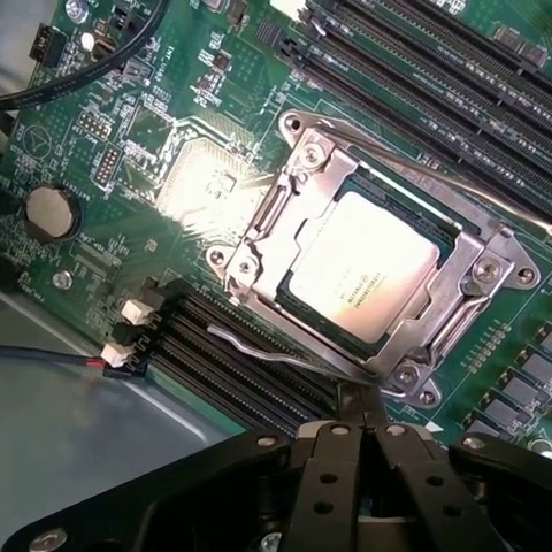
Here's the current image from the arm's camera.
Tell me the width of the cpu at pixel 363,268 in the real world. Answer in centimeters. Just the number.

3.7

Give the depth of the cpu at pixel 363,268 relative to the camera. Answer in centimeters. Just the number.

15.3

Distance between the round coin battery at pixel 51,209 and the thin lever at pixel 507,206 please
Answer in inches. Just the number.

6.6

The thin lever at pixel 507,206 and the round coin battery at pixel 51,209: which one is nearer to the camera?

thin lever

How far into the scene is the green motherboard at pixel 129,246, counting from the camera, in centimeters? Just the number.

17.7

